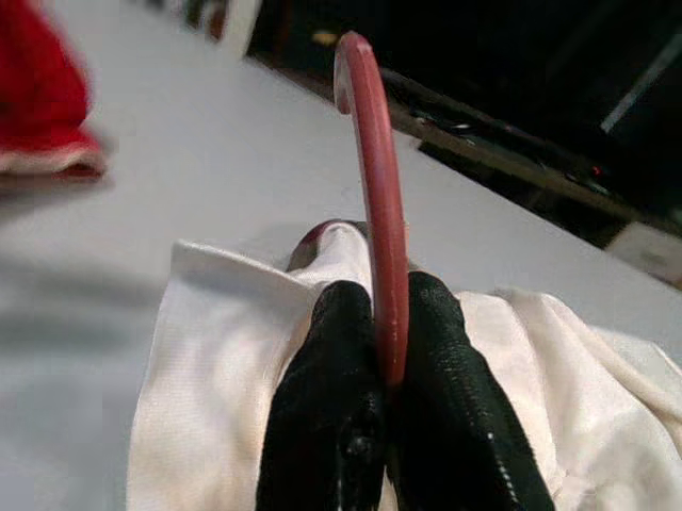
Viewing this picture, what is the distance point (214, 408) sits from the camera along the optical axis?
4.88 inches

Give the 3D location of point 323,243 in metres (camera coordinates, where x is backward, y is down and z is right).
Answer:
(-0.220, -0.004, -0.008)

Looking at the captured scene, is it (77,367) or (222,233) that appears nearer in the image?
(77,367)

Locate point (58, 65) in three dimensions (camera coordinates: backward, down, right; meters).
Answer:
(-0.218, -0.096, -0.145)

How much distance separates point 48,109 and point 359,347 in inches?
9.15

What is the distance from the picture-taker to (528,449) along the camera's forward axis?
0.196 feet

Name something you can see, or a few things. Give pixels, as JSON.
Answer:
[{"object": "red hanger", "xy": [373, 181]}]

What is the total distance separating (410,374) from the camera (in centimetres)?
6.3

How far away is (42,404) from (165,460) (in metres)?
0.06

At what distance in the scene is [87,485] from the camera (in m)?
0.12

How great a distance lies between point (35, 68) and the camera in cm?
20.8

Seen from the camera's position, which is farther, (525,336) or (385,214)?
(525,336)

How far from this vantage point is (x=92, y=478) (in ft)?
0.41

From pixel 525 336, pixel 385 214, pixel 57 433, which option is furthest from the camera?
pixel 525 336

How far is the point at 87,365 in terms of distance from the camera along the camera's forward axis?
156 millimetres

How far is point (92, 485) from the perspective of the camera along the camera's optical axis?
0.12 metres

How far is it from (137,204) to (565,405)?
25.3 cm

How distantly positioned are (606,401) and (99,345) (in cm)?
22.9
